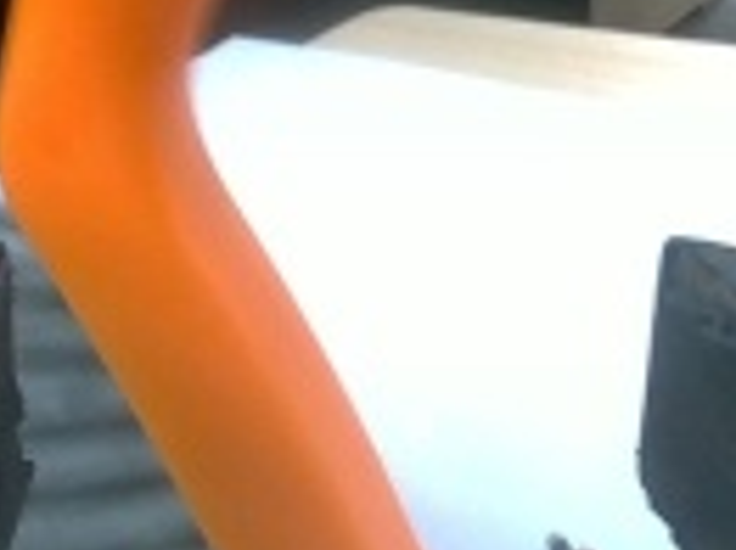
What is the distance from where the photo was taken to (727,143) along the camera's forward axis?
0.44m

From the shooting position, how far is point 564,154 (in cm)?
45.6

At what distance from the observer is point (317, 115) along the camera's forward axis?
0.54 metres

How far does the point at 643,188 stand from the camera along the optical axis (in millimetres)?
423

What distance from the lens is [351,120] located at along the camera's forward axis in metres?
0.52

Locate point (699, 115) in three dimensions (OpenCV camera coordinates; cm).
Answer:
(11.9, -5.8, 45.9)

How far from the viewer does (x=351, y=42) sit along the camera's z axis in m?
0.66

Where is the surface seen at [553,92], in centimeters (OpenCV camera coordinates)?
(7.9, -8.0, 54.4)

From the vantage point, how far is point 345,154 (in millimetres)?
496

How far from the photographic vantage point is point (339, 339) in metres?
0.38

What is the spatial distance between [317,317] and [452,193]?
3.23 inches

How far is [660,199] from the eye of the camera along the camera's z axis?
0.42m

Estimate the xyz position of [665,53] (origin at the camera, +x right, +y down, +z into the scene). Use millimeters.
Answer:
(130, -99, 557)
